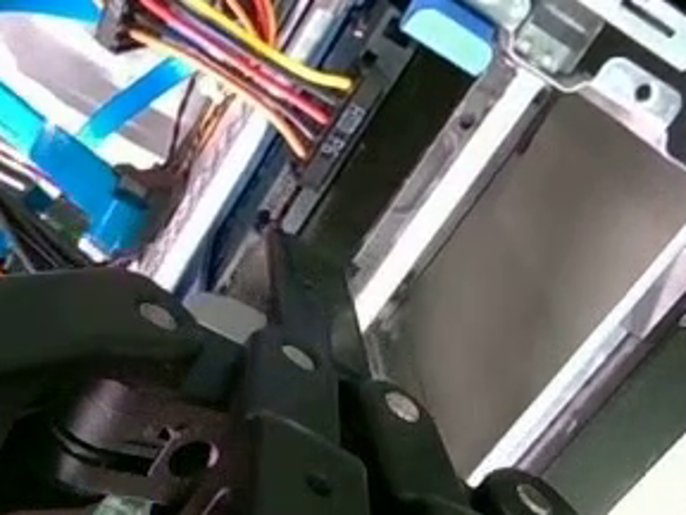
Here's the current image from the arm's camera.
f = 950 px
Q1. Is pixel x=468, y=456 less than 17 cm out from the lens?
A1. No.

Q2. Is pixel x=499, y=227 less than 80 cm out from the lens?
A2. Yes.

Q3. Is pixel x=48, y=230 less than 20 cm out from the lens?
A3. No.

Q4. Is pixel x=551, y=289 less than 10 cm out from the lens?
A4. No.

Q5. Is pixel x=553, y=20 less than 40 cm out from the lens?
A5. Yes.

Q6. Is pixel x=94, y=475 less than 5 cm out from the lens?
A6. No.

